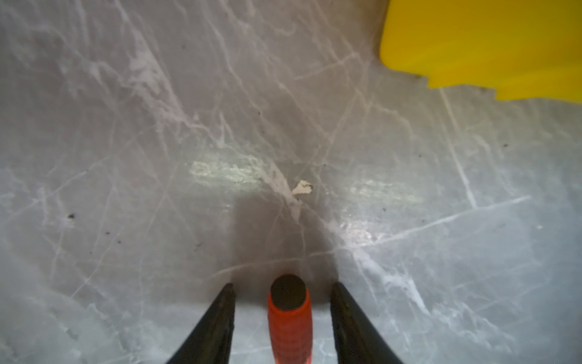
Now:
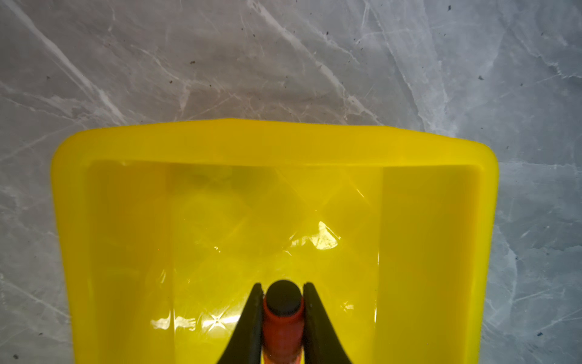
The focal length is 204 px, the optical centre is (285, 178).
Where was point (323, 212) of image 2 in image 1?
out of view
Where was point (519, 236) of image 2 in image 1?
out of view
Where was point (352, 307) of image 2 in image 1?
out of view
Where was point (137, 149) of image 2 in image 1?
moved
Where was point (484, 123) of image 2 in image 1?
out of view
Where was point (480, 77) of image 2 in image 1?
out of view
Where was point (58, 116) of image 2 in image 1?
out of view
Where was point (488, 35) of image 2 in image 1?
out of view
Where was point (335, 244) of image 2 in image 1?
out of view
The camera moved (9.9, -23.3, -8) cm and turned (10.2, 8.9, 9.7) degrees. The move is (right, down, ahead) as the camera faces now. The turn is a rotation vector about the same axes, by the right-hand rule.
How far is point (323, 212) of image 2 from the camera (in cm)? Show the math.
In image 1: out of view, so can't triangulate
Estimated depth ≈ 16.2 cm
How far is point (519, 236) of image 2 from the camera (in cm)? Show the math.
In image 1: out of view, so can't triangulate
Estimated depth ≈ 20.1 cm
